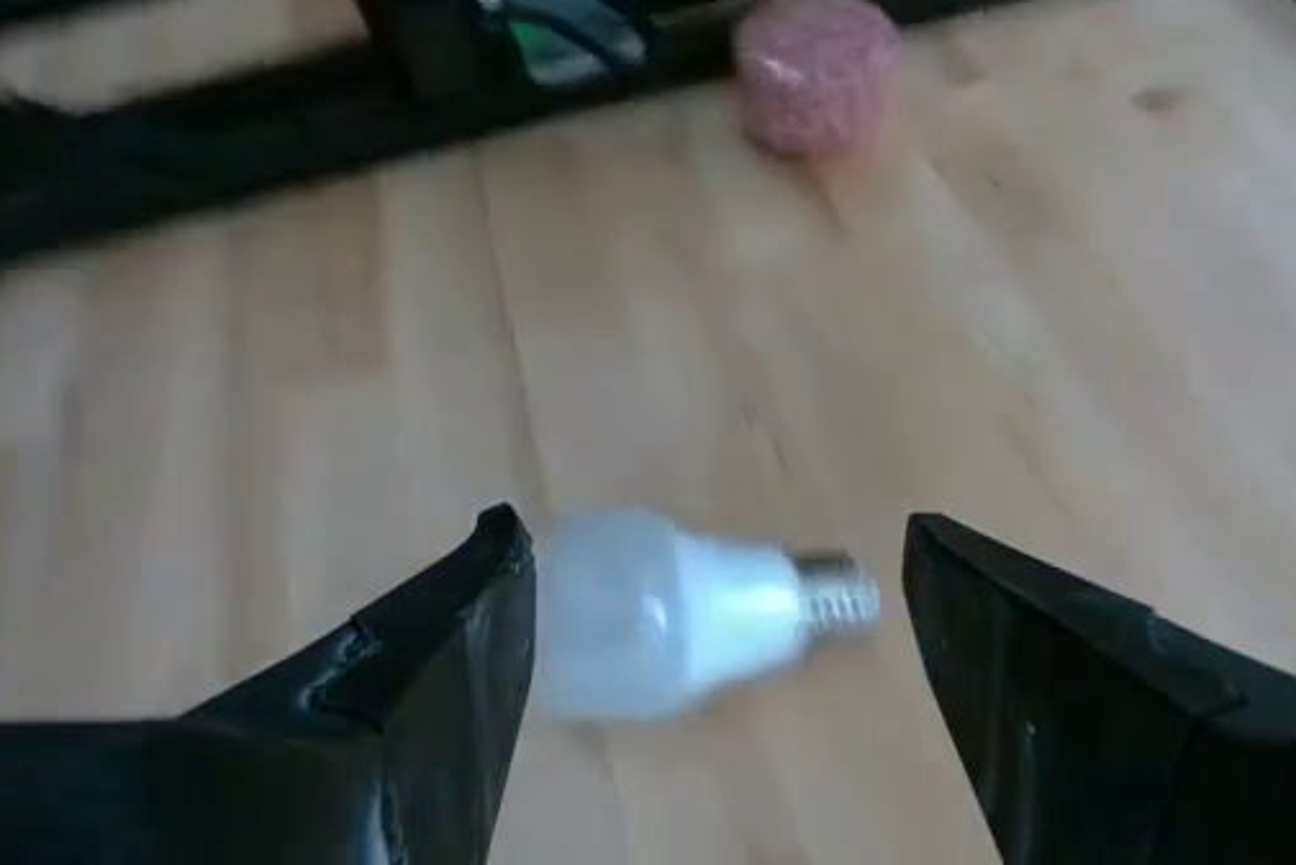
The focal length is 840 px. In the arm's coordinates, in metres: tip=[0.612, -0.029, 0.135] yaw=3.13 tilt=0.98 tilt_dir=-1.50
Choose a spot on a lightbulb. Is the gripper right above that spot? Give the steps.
Lightbulb: pixel (673, 612)
Going straight down, the gripper lands at: (753, 774)
Offset right in the picture ≈ -0.016 m
Offset up in the picture ≈ 0.028 m
Picture right, in the arm's axes = (cos(yaw), sin(yaw)) = (cos(3.13), sin(3.13)) = (-1.000, 0.012)
Picture up, in the arm's axes = (-sin(yaw), cos(yaw)) = (-0.012, -1.000)
Move = offset right * picture right + offset up * picture up = -0.016 * (-1.000, 0.012) + 0.028 * (-0.012, -1.000) = (0.016, -0.028) m
New position = tip + move = (0.612, -0.029) + (0.016, -0.028) = (0.628, -0.057) m
Length of the move = sqrt(0.016^2 + (-0.028)^2) = 0.032 m
Lined up (within 0.02 m)? 0.032 >= 0.02, so no
